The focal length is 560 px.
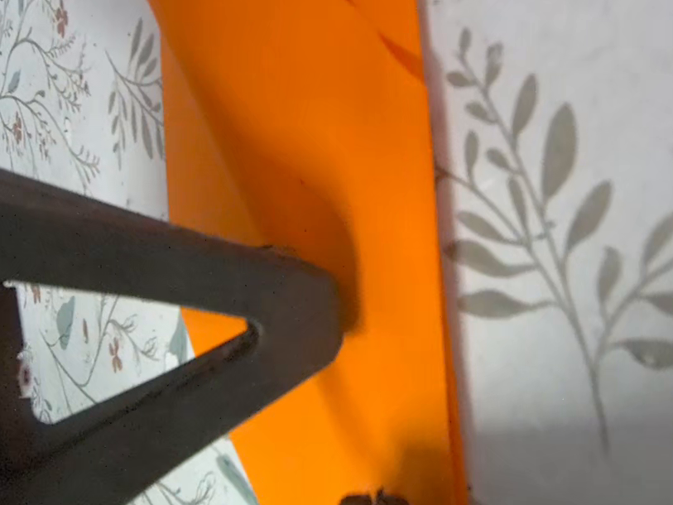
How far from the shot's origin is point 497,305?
0.268ft

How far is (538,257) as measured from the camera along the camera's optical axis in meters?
0.07

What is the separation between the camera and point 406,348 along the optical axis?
9.5cm

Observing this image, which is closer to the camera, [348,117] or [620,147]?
[620,147]

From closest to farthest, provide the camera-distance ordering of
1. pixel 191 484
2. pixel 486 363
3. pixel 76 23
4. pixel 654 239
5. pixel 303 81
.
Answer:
1. pixel 654 239
2. pixel 486 363
3. pixel 303 81
4. pixel 191 484
5. pixel 76 23

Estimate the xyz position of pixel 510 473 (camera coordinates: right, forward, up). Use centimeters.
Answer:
(2.6, 8.3, -3.0)

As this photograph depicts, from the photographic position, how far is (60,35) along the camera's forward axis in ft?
0.75

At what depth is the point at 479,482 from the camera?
0.09 metres

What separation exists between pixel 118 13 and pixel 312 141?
114 millimetres

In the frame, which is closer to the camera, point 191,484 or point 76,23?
point 191,484

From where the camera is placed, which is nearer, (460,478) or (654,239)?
(654,239)

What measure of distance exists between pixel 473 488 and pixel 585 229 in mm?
43

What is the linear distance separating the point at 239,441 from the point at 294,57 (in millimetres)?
88

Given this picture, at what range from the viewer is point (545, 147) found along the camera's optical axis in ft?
0.24

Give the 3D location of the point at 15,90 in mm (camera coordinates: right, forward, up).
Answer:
(-164, 295, 79)

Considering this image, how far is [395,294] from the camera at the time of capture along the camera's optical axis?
9.6 cm

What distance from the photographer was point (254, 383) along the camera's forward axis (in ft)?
0.32

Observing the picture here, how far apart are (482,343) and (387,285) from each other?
0.066ft

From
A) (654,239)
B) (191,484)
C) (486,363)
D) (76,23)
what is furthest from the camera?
(76,23)

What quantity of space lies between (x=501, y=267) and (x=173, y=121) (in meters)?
0.11

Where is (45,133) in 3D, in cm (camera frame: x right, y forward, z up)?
(-13.0, 25.8, 5.1)

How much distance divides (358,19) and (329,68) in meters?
0.01

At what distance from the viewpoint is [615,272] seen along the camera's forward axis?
67mm
